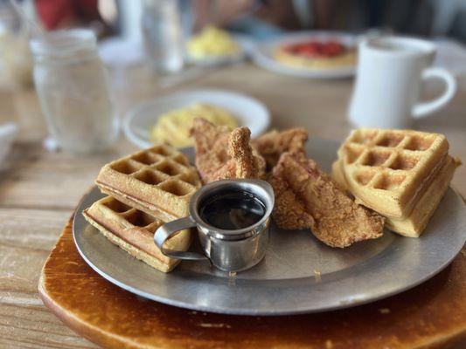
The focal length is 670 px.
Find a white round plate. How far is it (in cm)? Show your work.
Location: (186, 99)
Endpoints: (123, 119), (263, 106)
Apparent span = √((263 - 123)² + (119 - 106)²) = 141 px
True span ≈ 16.6 cm
Depth = focal length · true span / apparent span = 670 · 16.6 / 141 = 78.9 cm
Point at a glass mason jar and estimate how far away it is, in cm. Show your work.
Location: (73, 91)
Endpoints: (56, 31), (92, 152)
Apparent span = √((92 - 56)² + (152 - 31)²) = 126 px
True span ≈ 13.1 cm
Depth = focal length · true span / apparent span = 670 · 13.1 / 126 = 69.7 cm
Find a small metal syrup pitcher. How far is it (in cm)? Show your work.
Location: (219, 238)
Endpoints: (161, 250), (273, 208)
Apparent span = √((273 - 161)² + (250 - 208)²) = 120 px
True span ≈ 8.4 cm
Depth = focal length · true span / apparent span = 670 · 8.4 / 120 = 46.9 cm
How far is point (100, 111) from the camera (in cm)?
71.3
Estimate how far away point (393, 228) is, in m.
0.501
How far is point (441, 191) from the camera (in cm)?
52.5
